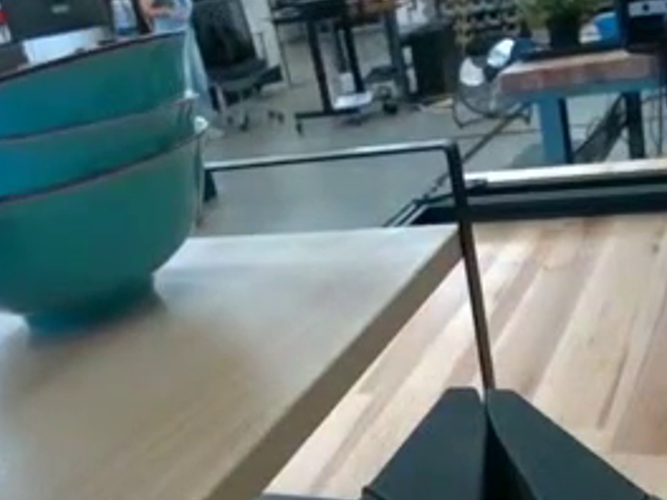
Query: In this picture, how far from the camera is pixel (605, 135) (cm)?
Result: 210.5 cm
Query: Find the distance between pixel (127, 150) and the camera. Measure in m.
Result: 0.268 m
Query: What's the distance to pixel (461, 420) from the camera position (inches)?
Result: 3.6 in
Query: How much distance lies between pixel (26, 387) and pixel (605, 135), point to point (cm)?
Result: 204.2 cm
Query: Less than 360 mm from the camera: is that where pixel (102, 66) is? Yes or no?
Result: yes
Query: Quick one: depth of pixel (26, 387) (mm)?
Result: 263 mm
